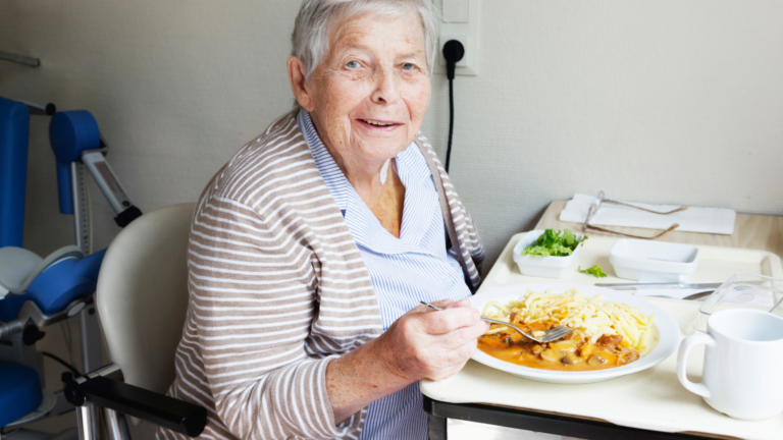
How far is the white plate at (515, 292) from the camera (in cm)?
80.3
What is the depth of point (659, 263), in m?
1.136
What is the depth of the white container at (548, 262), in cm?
115.6
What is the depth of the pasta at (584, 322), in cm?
86.3
